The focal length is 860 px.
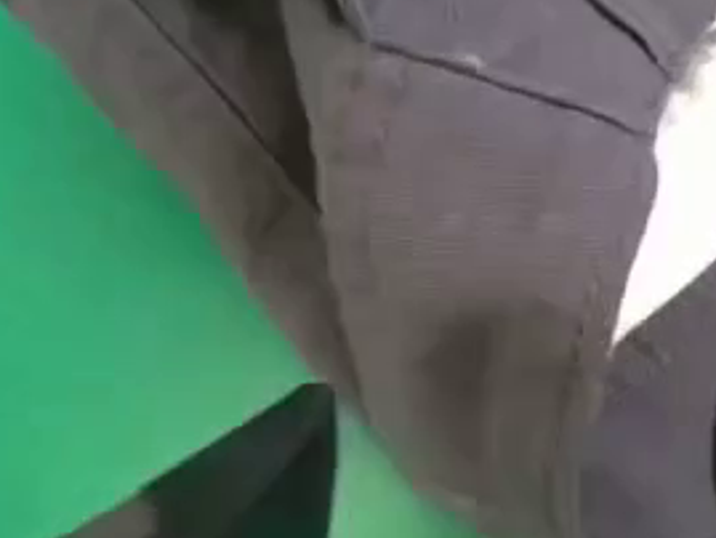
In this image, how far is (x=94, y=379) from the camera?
217 millimetres

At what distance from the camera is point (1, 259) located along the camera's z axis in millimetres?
234

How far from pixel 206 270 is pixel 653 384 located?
0.370ft

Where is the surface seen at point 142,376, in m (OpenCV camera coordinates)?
(-0.052, 0.026, 0.215)

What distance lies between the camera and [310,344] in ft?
0.671

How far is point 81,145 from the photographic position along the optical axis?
0.243 meters

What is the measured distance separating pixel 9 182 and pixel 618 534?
7.14 inches

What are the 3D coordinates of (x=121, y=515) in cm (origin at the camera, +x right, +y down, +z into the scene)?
(-1.9, 2.0, 7.1)

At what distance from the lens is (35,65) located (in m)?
0.255

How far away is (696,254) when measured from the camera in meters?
0.192

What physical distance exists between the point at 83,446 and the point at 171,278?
0.150 ft

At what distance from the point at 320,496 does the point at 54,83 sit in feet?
0.631

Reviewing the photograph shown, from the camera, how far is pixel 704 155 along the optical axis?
7.68 inches

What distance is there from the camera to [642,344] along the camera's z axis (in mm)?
190

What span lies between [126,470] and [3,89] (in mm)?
119

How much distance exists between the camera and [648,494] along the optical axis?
0.176m

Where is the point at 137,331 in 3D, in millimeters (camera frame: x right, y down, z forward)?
(-55, 16, 220)

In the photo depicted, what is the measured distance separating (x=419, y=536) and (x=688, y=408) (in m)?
0.065
